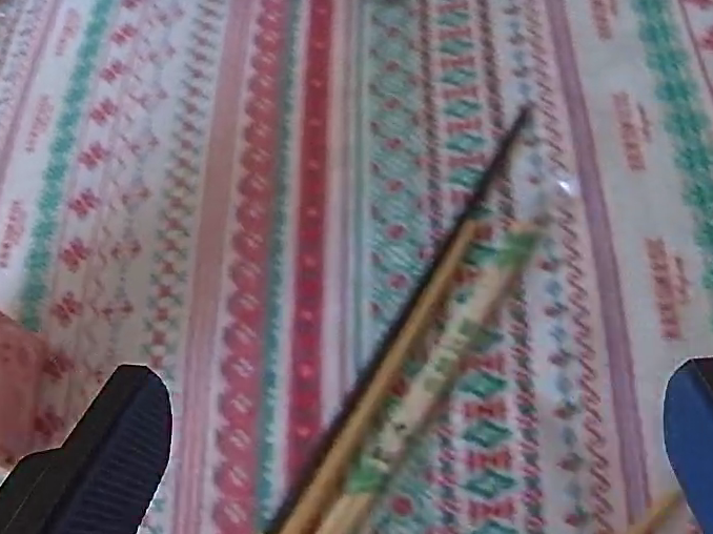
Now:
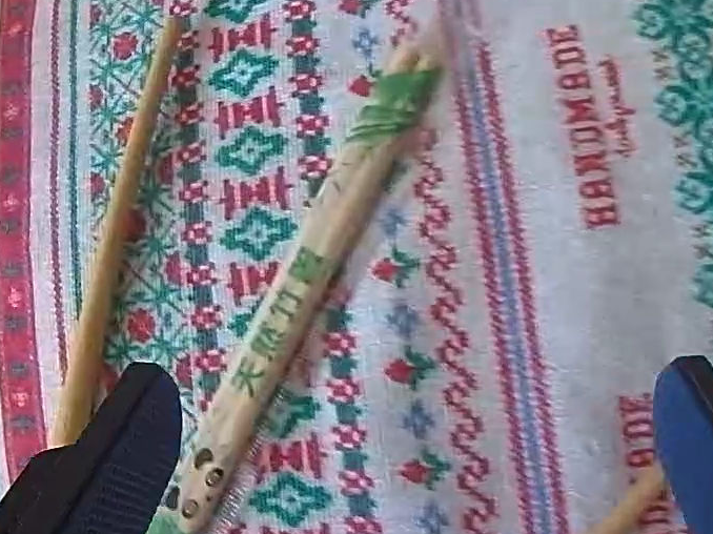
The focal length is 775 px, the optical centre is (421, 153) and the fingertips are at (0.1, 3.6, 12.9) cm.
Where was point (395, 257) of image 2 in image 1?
[560, 352]
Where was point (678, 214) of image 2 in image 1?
[711, 334]
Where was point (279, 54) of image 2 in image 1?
[500, 246]
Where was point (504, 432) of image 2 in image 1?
[616, 444]
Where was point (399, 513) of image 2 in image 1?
[554, 486]
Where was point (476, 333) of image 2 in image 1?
[603, 392]
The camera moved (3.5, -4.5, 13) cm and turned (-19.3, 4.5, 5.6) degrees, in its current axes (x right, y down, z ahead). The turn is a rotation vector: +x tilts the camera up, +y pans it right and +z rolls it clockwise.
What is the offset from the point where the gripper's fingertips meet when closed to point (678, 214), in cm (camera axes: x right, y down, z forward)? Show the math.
In image 1: (711, 334)
Lens distortion: too large to triangulate
Estimated depth ≈ 13.7 cm
Right of the camera ≈ 4.8 cm
Down from the camera ≈ 1.1 cm
Offset = (right, down, depth) − fingertips = (4.8, 1.1, 13.7) − (0.1, 3.6, 12.9) = (4.7, -2.5, 0.8) cm
Is that point where the fingertips would close? no
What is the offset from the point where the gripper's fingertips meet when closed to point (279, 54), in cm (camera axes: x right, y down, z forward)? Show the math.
In image 1: (500, 246)
Lens distortion: small
Without the rotation = (500, 246) rotated by (19.3, -4.5, -5.6) degrees = (435, -23)
Disparity in x = 435 − 279 = 156 px
Pixels from centre = 435 − 421 = 14 px
Depth = (focal length × move right − pixels from centre × move ahead) ÷ disparity = (775 × 3.5 − 14 × 13) ÷ 156 = (2712.5 − 182) ÷ 156 = 2530.5 ÷ 156 = 16.2 cm
Right of the camera = (x − centre x) × depth ÷ focal length = (279 − 421) × 16.2 ÷ 775 = -3.0 cm
Down from the camera = (y − centre y) × depth ÷ focal length = (54 − 153) × 16.2 ÷ 775 = -2.1 cm
Offset = (right, down, depth) − fingertips = (-3.0, -2.1, 16.2) − (0.1, 3.6, 12.9) = (-3.1, -5.7, 3.3) cm
Is that point where the fingertips would close? no
